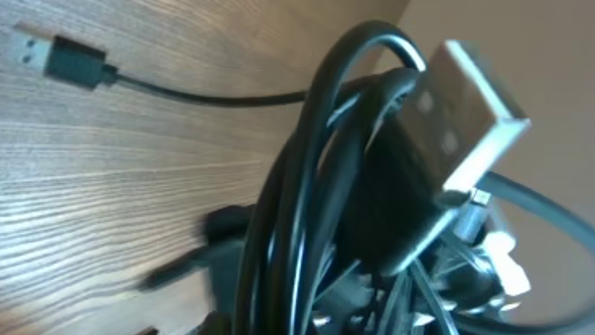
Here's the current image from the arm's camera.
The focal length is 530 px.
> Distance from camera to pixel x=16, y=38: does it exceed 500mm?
No.
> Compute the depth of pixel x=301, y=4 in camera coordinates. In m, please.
It's 0.501m away.
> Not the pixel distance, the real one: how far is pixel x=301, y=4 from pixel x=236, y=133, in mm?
Just about 140mm.
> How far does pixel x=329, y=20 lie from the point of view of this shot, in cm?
Looks like 58.8cm.
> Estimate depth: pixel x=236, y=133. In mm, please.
Somewhere near 523mm.
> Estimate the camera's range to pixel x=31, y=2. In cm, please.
Around 23.6cm.
